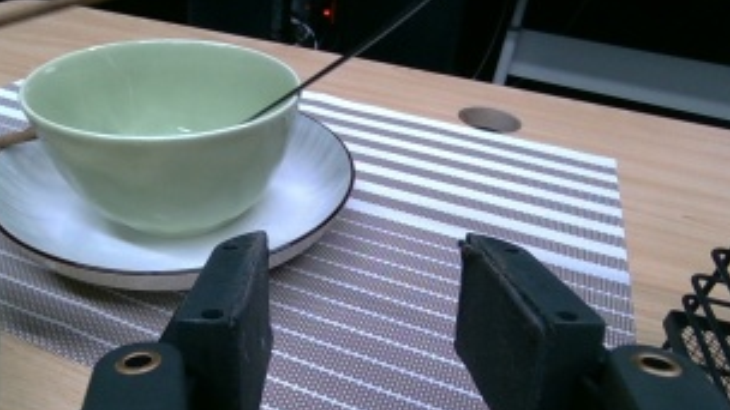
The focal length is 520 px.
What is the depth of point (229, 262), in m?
0.090
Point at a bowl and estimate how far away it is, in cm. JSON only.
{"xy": [142, 109], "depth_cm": 28.5}
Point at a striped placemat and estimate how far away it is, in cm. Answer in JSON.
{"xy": [375, 408], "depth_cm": 19.4}
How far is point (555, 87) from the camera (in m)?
1.838
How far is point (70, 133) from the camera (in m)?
0.193
